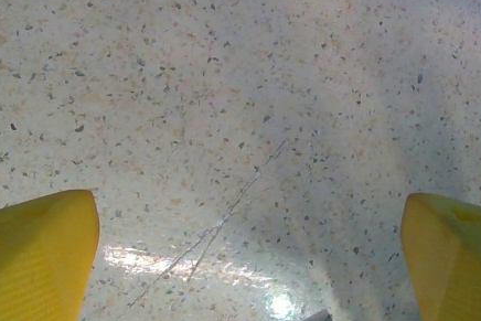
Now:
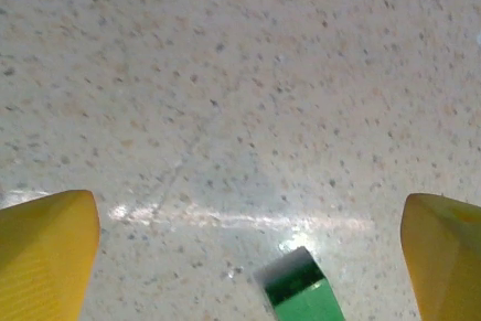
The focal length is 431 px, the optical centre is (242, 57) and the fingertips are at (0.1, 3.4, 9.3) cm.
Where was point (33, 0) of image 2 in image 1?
[109, 66]
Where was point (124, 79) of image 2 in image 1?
[179, 142]
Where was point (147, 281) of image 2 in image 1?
out of view
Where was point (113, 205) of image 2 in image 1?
[156, 259]
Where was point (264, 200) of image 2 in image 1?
[293, 263]
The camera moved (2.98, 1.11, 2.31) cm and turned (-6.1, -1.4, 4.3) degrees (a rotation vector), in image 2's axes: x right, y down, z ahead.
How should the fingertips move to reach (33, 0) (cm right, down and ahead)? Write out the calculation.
In image 1: (109, 66)
Lens distortion: small
Without the rotation = (109, 66) rotated by (6.1, 1.4, -4.3) degrees = (119, 30)
Parallax in x = 119 − 33 = 86 px
Pixels from centre = 119 − 242 = -123 px
Depth = (focal length × move right − pixels from centre × move ahead) / parallax = (431 × 2.98 − (-123) × 2.31) / 86 = (1284.38 − (-284.13)) / 86 = 1568.51 / 86 = 18.2 cm
Right of the camera = (x − centre x) × depth / focal length = (33 − 242) × 18.2 / 431 = -8.8 cm
Down from the camera = (y − centre y) × depth / focal length = (0 − 57) × 18.2 / 431 = -2.4 cm
From the fingertips = (right, down, depth) − fingertips = (-8.8, -2.4, 18.2) − (0.1, 3.4, 9.3) = (-8.9, -5.8, 8.9) cm
Would the fingertips close on that exact spot? no
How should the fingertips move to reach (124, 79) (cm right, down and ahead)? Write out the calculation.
In image 1: (179, 142)
Lens distortion: small
Without the rotation = (179, 142) rotated by (6.1, 1.4, -4.3) degrees = (195, 99)
Parallax in x = 195 − 124 = 71 px
Pixels from centre = 195 − 242 = -47 px
Depth = (focal length × move right − pixels from centre × move ahead) / parallax = (431 × 2.98 − (-47) × 2.31) / 71 = (1284.38 − (-108.57)) / 71 = 1392.95 / 71 = 19.6 cm
Right of the camera = (x − centre x) × depth / focal length = (124 − 242) × 19.6 / 431 = -5.4 cm
Down from the camera = (y − centre y) × depth / focal length = (79 − 57) × 19.6 / 431 = 1.0 cm
From the fingertips = (right, down, depth) − fingertips = (-5.4, 1.0, 19.6) − (0.1, 3.4, 9.3) = (-5.5, -2.4, 10.3) cm
Would the fingertips close on that exact spot? no
